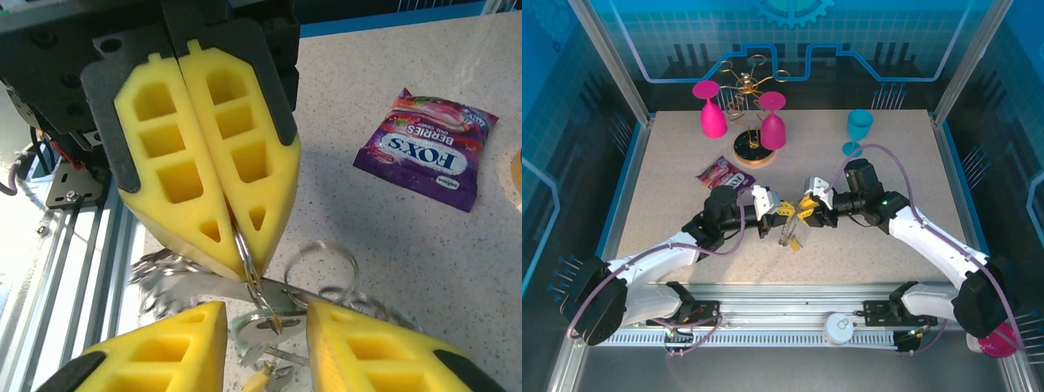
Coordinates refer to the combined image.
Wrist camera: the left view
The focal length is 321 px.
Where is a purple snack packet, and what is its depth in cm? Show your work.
Position in the image: (428, 150)
Opposite edges: (379, 124), (479, 163)
Apparent size = sqrt((479 - 379)^2 + (163 - 124)^2) = 107 px
Real size: about 12.1 cm
Distance from the camera = focal length * real size / apparent size = 321 * 12.1 / 107 = 36.3 cm
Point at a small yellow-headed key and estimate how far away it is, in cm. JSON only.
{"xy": [259, 378], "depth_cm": 25.9}
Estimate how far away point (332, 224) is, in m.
0.350
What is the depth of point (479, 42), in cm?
55.3
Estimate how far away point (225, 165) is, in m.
0.085
